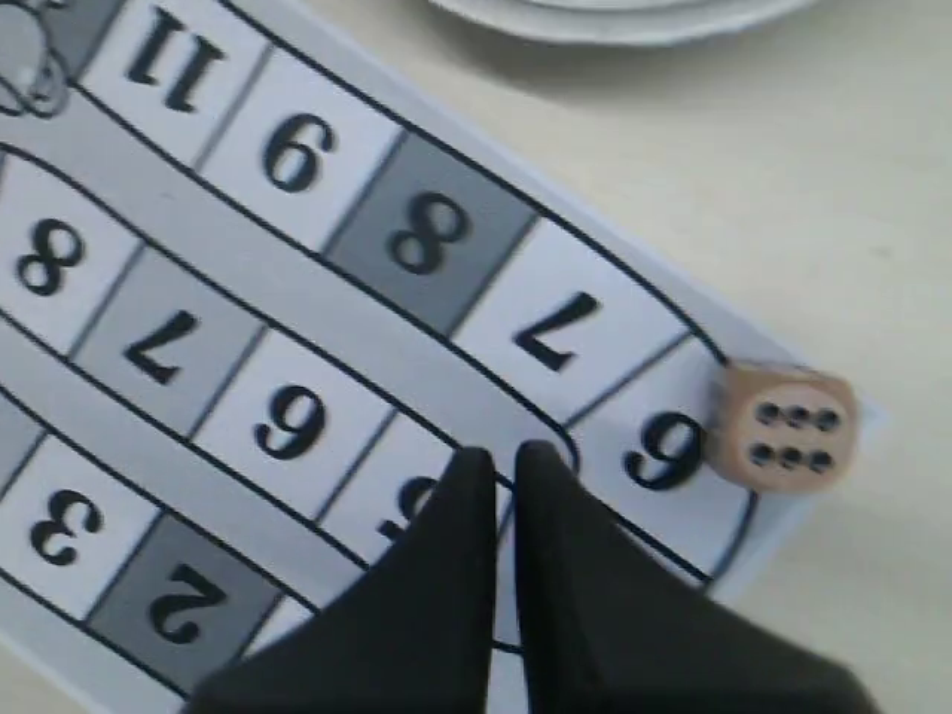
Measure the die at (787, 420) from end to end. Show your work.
Physical span ≈ 2.9 cm
Opposite edges: (773, 491), (798, 370)
Apparent span = sqrt((798 - 773)^2 + (491 - 370)^2) = 124 px
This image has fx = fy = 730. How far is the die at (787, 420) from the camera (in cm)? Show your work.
Distance = focal length * physical span / apparent span = 730 * 2.9 / 124 = 17.1 cm
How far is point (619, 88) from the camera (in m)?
0.199
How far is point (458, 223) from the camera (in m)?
0.207
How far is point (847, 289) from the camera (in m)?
0.195
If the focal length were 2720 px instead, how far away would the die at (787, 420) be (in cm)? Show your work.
Distance = focal length * physical span / apparent span = 2720 * 2.9 / 124 = 63.6 cm
